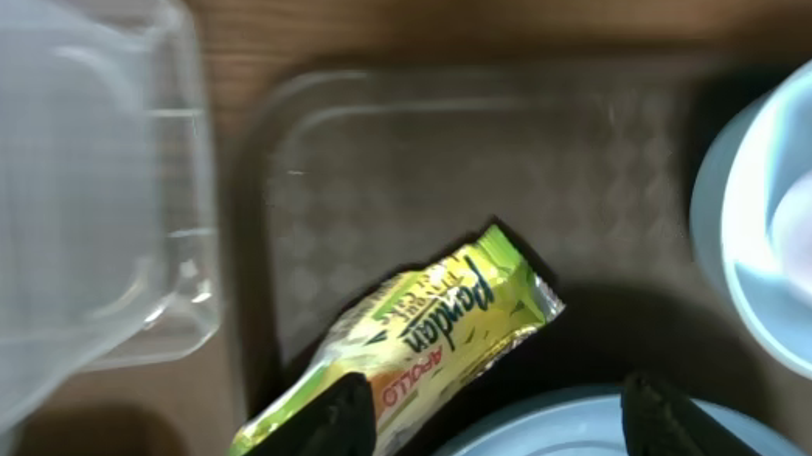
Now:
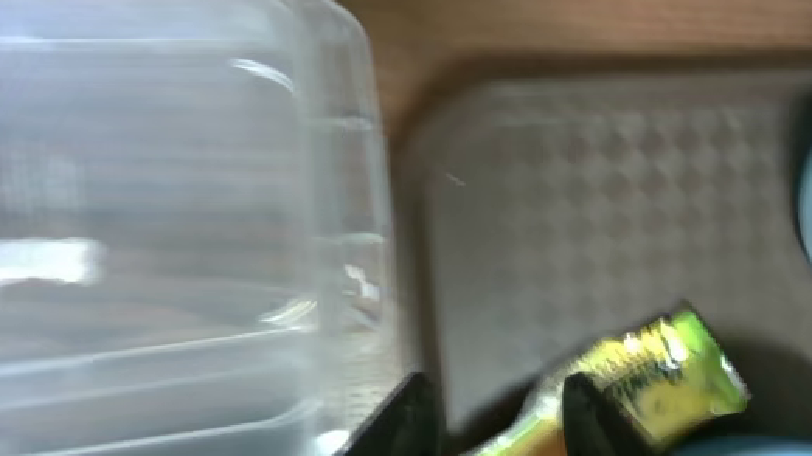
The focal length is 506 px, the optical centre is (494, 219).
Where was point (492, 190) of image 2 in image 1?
[334, 185]
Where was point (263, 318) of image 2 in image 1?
[89, 314]
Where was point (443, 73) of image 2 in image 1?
[280, 63]
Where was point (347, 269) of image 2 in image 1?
[180, 265]
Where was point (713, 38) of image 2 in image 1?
[585, 25]
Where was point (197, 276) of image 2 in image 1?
[20, 269]
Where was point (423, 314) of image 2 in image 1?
[258, 315]
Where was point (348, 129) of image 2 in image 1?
[178, 120]
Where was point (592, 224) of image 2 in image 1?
[445, 224]
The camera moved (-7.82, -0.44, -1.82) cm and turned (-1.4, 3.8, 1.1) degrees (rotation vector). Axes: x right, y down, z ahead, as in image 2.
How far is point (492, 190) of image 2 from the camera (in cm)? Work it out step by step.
Same point in image 1: (334, 185)
Lens distortion: small
Corrected for the turn = (334, 185) rotated by (1.4, -3.8, -1.1) degrees = (295, 175)
Shift in x = 295 − 492 = -197 px
Pixels from centre = 295 − 494 = -199 px
Depth = (focal length × move right − pixels from centre × move ahead) / shift = (506 × (-7.82) − (-199) × (-1.82)) / (-197) = (-3956.92 − 362.18) / (-197) = -4319.1 / (-197) = 21.9 cm
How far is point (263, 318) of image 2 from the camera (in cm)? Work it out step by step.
Same point in image 1: (89, 314)
Lens distortion: small
Corrected for the turn = (89, 314) rotated by (1.4, -3.8, -1.1) degrees = (35, 315)
Shift in x = 35 − 263 = -228 px
Pixels from centre = 35 − 494 = -459 px
Depth = (focal length × move right − pixels from centre × move ahead) / shift = (506 × (-7.82) − (-459) × (-1.82)) / (-228) = (-3956.92 − 835.38) / (-228) = -4792.3 / (-228) = 21.0 cm
